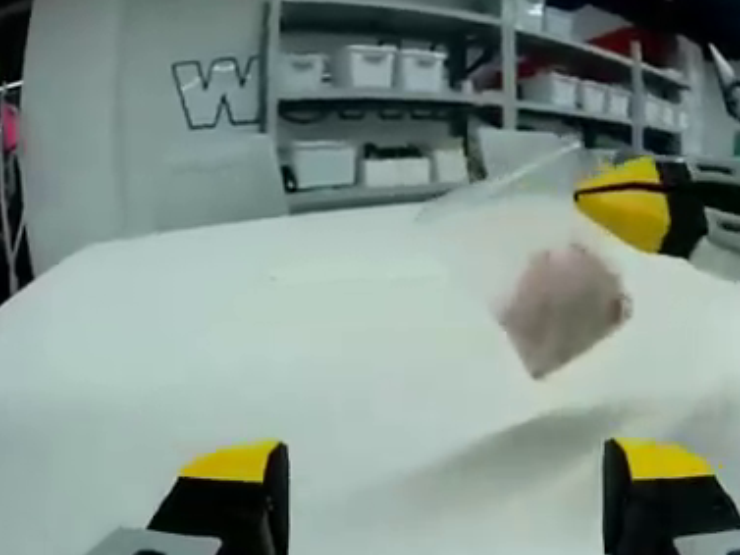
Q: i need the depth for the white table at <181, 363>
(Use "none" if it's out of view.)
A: 13.9in
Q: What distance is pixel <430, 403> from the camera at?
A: 10.8in
